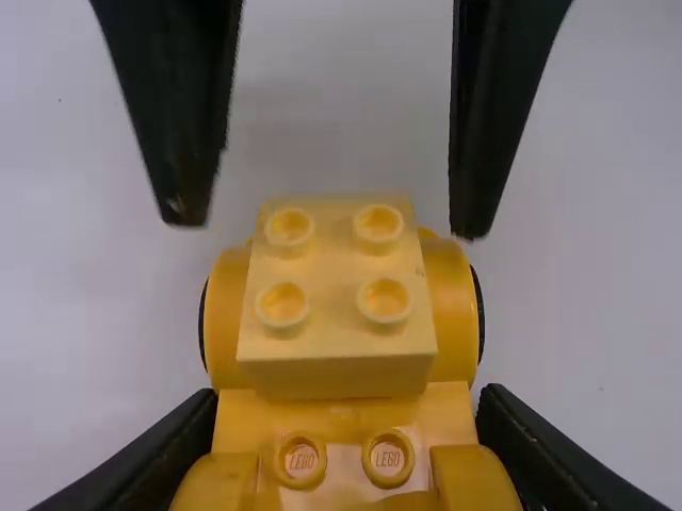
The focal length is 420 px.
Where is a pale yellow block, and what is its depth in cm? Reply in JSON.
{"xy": [336, 289], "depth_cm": 7.5}
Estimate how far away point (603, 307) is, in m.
0.117
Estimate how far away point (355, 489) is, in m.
0.073
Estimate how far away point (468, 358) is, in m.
0.086
